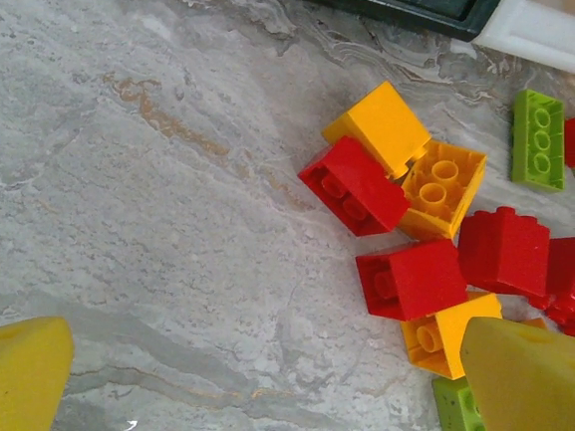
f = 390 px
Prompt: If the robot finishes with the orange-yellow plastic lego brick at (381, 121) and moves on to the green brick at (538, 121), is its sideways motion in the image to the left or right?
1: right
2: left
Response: 1: right

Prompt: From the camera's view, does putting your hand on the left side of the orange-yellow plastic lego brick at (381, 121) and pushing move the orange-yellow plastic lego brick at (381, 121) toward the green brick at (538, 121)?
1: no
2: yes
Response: 2: yes

